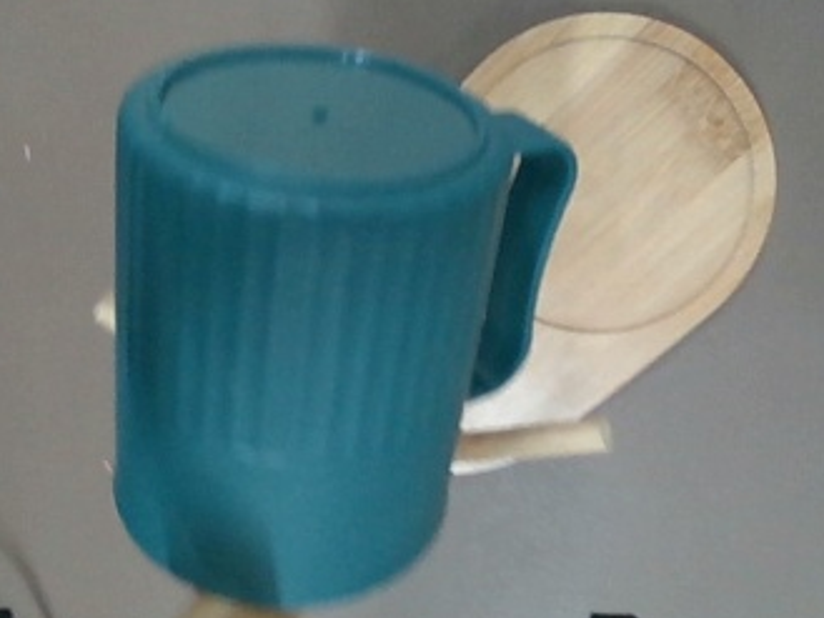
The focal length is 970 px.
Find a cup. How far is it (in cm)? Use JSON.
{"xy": [334, 228], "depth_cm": 16.1}
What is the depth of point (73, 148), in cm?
44.7
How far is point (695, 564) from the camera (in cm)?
42.7
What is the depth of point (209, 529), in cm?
19.7
